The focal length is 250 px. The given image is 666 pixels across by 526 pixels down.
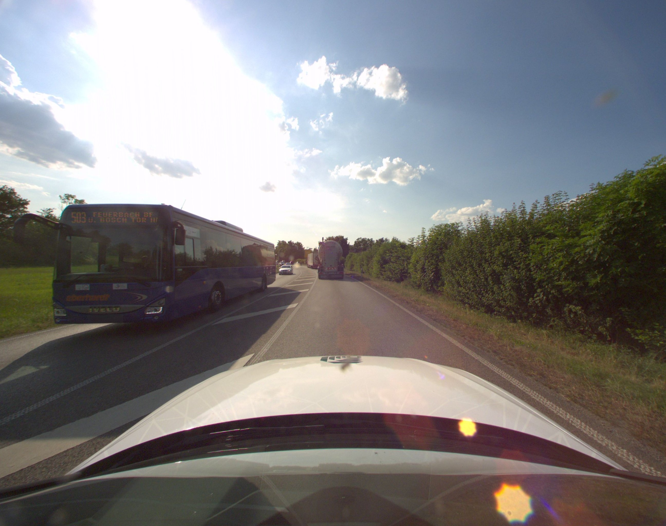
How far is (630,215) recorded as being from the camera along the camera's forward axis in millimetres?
4377

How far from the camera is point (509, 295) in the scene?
21.7ft

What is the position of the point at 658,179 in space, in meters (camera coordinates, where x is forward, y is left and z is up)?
(4.38, -5.64, 1.42)

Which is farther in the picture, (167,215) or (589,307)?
(167,215)

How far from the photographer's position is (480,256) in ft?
25.9

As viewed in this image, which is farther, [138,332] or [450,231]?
[450,231]

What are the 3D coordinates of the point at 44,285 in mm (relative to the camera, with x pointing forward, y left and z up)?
(18582, 21838, -1748)

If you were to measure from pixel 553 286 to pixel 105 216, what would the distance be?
11.2 m

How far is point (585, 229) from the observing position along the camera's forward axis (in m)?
4.87

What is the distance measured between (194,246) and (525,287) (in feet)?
28.4

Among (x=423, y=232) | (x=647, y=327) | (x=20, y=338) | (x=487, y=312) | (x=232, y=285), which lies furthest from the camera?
(x=423, y=232)

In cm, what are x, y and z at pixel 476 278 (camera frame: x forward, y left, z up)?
(800, -445, -55)

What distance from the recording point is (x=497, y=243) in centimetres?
734

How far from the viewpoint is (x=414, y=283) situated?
1517 cm

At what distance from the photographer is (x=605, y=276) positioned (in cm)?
447

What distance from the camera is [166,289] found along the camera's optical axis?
636 centimetres

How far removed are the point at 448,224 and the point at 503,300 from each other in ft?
22.4

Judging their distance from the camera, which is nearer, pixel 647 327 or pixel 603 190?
pixel 647 327

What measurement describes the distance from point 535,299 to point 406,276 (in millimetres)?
12763

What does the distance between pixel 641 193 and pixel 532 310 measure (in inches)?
121

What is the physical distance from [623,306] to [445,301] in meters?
5.48

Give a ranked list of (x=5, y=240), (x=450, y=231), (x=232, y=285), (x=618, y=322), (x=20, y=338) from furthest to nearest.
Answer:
(x=5, y=240) → (x=450, y=231) → (x=232, y=285) → (x=20, y=338) → (x=618, y=322)

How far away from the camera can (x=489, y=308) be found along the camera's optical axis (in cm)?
762
